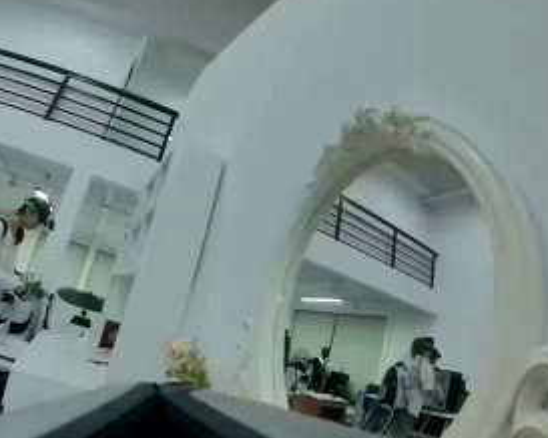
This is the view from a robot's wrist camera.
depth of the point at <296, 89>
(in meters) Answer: 1.09 m
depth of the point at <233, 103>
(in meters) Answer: 1.74 m
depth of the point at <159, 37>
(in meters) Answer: 4.22 m
